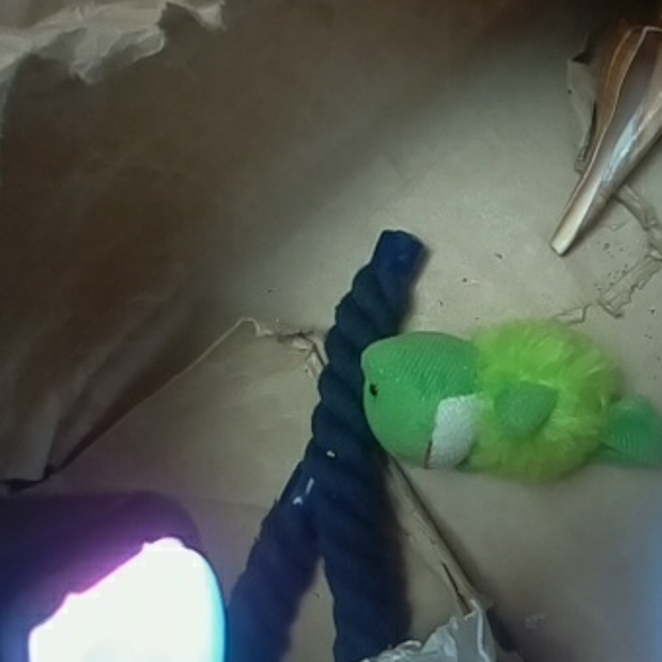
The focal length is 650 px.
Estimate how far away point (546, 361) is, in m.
0.155
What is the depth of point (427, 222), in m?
0.197
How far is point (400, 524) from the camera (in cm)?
18.3
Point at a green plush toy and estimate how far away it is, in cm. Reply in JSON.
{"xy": [516, 400], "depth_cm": 15.1}
